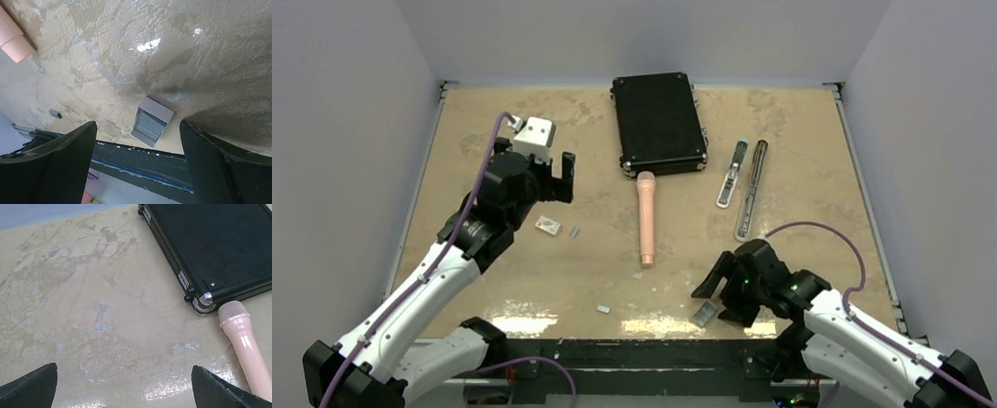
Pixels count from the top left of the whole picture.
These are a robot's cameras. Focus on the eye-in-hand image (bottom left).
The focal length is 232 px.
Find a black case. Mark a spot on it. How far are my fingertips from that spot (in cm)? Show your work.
Where the fingertips would meet: at (123, 370), depth ≈ 14.8 cm
Black case: at (222, 242), depth ≈ 39.6 cm
Ahead = object depth - fingertip depth = 39.6 - 14.8 = 24.8 cm
Right of the fingertips ≈ 15.6 cm
Down from the fingertips ≈ -18.1 cm
Straight-line distance = √(ahead² + right² + down²) = √(24.8² + 15.6² + (-18.1)²) = 34.4 cm
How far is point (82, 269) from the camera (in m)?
0.459
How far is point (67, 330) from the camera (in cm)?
41.1
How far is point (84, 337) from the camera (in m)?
0.404
